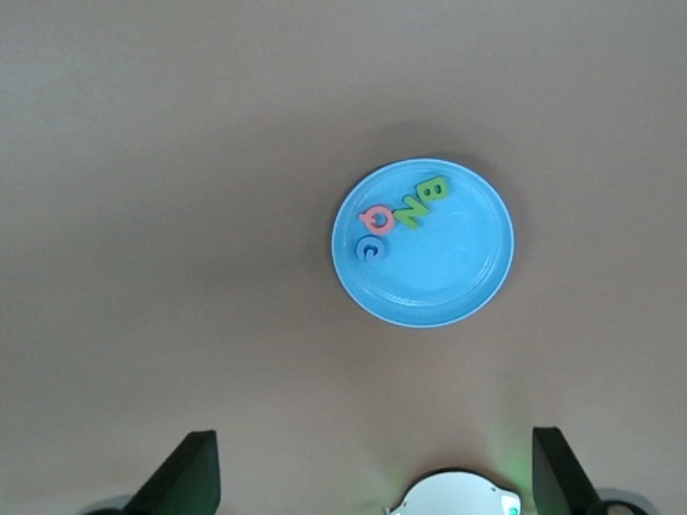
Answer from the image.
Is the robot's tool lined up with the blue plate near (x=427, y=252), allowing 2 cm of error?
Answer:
No.
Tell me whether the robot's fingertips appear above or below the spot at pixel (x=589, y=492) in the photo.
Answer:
Above.
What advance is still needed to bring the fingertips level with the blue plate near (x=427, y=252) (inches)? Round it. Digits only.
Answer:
17
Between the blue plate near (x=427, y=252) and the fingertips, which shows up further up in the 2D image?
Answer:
The blue plate near (x=427, y=252).
